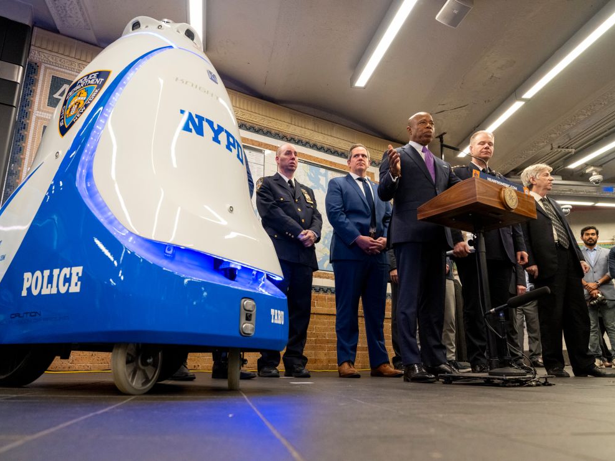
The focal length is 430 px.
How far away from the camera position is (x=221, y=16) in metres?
4.34

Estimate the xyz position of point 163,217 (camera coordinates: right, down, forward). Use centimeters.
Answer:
(-42, -4, 124)

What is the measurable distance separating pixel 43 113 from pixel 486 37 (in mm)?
4623

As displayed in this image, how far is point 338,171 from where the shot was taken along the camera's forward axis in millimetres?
5918

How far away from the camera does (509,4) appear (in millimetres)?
4299

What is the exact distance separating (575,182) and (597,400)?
818 centimetres

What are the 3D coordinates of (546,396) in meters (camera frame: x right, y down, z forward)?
(0.79, 0.55, 1.46)

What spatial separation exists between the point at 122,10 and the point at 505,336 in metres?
4.39

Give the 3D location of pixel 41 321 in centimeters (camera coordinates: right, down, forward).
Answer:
(-75, 26, 120)

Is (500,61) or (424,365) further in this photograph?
(500,61)

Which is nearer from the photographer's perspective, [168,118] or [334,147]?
[168,118]

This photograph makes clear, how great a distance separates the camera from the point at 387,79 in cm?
534

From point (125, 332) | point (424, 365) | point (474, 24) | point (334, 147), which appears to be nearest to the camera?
point (125, 332)

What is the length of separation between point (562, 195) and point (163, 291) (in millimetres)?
8934

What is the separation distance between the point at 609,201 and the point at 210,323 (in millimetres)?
9687

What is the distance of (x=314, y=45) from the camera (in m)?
4.78

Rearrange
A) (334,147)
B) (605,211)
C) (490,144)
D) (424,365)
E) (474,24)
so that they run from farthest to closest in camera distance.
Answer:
(605,211) → (334,147) → (474,24) → (490,144) → (424,365)

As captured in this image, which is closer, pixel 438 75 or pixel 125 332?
pixel 125 332

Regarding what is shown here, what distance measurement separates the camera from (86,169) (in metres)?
1.33

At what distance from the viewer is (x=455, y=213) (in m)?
2.18

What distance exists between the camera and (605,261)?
6445 mm

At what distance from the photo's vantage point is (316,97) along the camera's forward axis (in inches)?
225

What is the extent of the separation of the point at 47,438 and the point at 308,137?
5.46m
